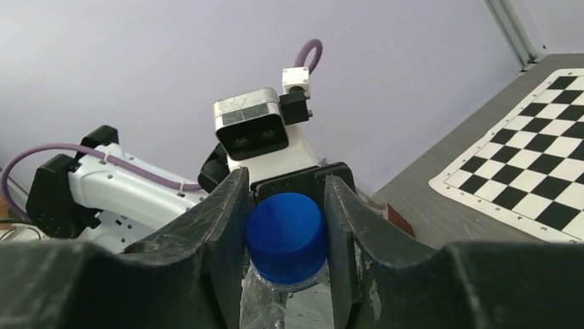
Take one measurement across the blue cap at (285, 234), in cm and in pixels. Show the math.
True size ≈ 3.2 cm
Endpoints: (276, 195), (297, 282)
Size in pixels = sqrt((297 - 276)^2 + (282 - 195)^2) = 89 px
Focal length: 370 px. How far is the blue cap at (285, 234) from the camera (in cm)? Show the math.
Depth = focal length * true size / size in pixels = 370 * 3.2 / 89 = 13.3 cm
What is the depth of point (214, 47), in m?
0.723
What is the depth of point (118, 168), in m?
0.391
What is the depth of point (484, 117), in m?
0.717
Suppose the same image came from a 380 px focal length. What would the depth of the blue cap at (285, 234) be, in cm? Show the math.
Depth = focal length * true size / size in pixels = 380 * 3.2 / 89 = 13.7 cm
